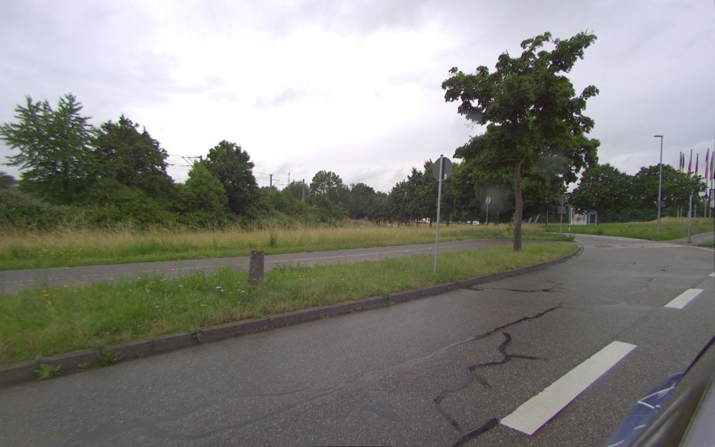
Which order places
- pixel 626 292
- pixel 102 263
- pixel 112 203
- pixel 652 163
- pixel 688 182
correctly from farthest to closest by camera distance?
pixel 652 163 → pixel 688 182 → pixel 112 203 → pixel 102 263 → pixel 626 292

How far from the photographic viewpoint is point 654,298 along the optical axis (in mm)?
7284

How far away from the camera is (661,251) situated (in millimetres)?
18267

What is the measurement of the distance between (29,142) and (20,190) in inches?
151

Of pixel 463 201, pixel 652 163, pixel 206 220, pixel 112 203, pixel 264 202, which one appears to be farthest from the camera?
pixel 652 163

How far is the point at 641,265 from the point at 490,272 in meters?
6.85

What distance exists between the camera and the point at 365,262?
10017 millimetres

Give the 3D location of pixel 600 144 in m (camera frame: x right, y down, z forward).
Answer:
(21.58, -6.26, 32.13)

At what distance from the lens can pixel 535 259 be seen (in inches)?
507

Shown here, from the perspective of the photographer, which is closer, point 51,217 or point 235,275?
point 235,275

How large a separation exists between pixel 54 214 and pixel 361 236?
2323cm

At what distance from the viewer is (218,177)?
1715 inches

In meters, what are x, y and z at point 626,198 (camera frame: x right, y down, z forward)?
(58.25, -4.29, 78.57)

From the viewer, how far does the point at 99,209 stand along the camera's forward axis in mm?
29787

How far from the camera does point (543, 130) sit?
14909 millimetres

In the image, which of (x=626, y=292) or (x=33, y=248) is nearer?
(x=626, y=292)

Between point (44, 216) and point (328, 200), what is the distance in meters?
56.9

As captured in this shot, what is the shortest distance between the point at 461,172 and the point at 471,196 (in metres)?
3.35

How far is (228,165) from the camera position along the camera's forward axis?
4390 cm

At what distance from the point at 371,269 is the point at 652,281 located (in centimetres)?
727

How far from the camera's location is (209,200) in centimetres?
3842

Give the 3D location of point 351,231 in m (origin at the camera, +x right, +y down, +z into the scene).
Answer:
(-0.04, 0.55, 17.48)

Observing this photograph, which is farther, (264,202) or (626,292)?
(264,202)
